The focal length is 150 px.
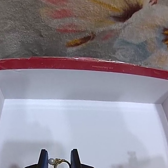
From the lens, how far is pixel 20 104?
247 mm

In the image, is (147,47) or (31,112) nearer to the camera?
(31,112)

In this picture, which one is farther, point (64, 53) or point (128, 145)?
point (64, 53)

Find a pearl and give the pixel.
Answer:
(60, 165)

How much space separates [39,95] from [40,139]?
7.5 cm

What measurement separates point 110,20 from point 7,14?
0.170 m

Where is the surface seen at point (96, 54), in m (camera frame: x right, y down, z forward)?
(0.026, -0.060, 0.316)

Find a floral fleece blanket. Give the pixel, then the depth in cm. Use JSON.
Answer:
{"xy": [34, 13], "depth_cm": 22.5}

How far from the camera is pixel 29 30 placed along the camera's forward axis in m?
0.251

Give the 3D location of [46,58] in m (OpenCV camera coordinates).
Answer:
(-0.049, -0.036, 0.203)

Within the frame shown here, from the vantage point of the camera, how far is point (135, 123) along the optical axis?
10.29 inches

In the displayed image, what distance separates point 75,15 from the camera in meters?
0.237

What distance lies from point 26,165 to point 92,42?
23.7 centimetres

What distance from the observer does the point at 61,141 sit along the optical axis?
217 millimetres

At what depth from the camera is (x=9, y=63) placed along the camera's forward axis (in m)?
0.195

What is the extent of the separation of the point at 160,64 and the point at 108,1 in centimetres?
19.2

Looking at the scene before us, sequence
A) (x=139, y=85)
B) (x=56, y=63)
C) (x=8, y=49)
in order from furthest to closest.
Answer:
(x=8, y=49), (x=139, y=85), (x=56, y=63)

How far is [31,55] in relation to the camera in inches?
11.76

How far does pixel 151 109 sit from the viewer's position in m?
0.289
